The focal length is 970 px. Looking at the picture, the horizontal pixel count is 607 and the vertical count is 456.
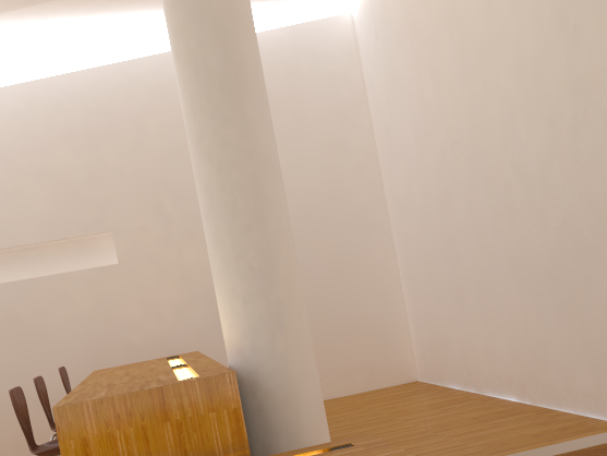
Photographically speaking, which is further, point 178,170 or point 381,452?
point 178,170

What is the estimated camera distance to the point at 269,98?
26.3ft

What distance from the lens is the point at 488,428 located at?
505cm

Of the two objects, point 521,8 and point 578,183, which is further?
point 521,8

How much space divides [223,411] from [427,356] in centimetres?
375

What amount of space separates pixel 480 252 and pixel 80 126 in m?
3.45

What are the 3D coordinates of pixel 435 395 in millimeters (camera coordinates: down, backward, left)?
(1198, -6824, -944)

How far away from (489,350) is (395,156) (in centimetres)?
204

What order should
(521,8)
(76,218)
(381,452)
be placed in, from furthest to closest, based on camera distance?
(76,218), (521,8), (381,452)

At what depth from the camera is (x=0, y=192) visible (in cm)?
760

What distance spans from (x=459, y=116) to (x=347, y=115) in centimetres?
216

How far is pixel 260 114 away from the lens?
4741mm

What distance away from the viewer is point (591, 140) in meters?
4.38

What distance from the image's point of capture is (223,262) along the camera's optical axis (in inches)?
183

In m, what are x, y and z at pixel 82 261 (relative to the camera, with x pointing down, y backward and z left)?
(0.27, -7.86, 1.76)

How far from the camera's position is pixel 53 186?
7673mm

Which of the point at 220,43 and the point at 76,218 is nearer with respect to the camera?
the point at 220,43

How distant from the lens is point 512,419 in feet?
17.0

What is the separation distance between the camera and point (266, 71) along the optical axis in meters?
8.03

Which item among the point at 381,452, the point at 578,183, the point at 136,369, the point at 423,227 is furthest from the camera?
the point at 423,227

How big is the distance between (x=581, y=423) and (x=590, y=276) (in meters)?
0.74

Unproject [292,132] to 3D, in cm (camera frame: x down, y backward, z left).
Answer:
(-78, -801, 8)

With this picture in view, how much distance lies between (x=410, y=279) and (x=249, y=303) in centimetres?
334
